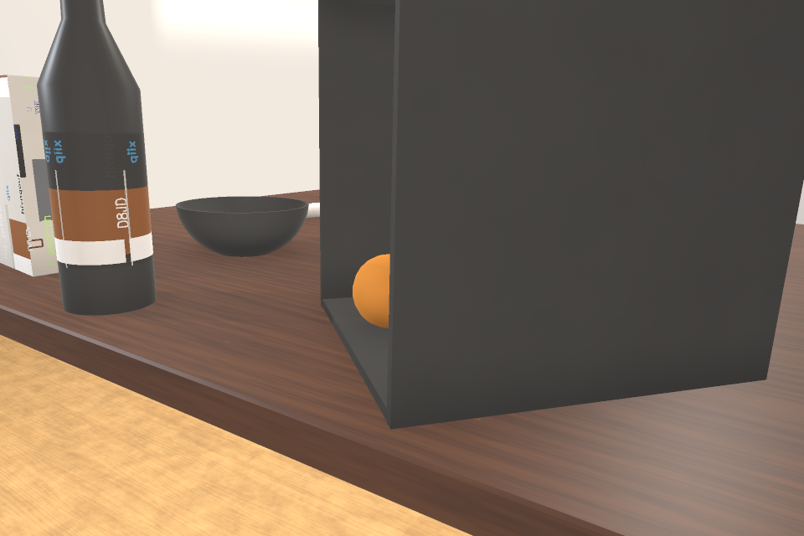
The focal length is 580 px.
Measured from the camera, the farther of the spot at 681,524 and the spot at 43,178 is the spot at 43,178.
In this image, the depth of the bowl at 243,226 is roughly 666 mm.
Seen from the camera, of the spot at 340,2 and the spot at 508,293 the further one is the spot at 340,2.
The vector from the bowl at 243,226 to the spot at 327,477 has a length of 1068 mm.
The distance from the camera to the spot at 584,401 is 352 mm.
